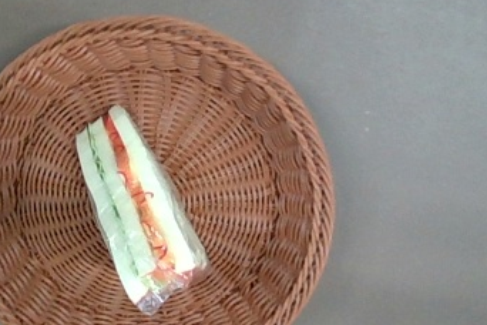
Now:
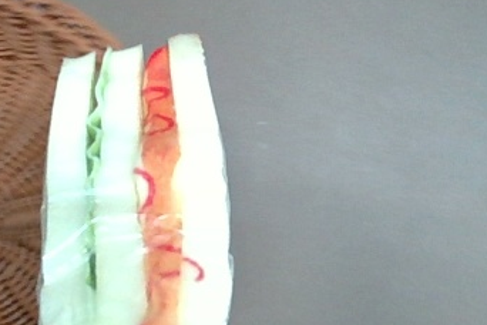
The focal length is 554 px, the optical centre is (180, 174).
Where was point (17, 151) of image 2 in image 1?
[187, 145]
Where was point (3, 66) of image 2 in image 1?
[170, 78]
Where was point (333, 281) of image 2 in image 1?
[417, 227]
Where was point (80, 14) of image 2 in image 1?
[247, 49]
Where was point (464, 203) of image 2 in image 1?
out of view
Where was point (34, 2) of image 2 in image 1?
[212, 40]
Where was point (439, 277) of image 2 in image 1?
out of view
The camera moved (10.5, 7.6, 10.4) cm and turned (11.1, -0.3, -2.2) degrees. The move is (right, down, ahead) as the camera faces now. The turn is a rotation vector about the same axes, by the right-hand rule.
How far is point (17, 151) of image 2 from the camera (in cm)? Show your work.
Same point in image 1: (187, 145)
Lens distortion: small
Without the rotation = (187, 145) rotated by (-11.1, 0.3, 2.2) degrees = (189, 253)
Shift in x = 189 − 17 = 172 px
Pixels from centre = 189 − 180 = 9 px
Depth = (focal length × move right − pixels from centre × move ahead) ÷ shift = (554 × 10.5 − 9 × 10.4) ÷ 172 = (5817 − 93.6) ÷ 172 = 5723.4 ÷ 172 = 33.3 cm
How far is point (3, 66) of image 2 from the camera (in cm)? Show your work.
Same point in image 1: (170, 78)
Lens distortion: small
Without the rotation = (170, 78) rotated by (-11.1, 0.3, 2.2) degrees = (175, 186)
Shift in x = 175 − 3 = 172 px
Pixels from centre = 175 − 180 = -5 px
Depth = (focal length × move right − pixels from centre × move ahead) ÷ shift = (554 × 10.5 − (-5) × 10.4) ÷ 172 = (5817 − (-52)) ÷ 172 = 5869 ÷ 172 = 34.1 cm
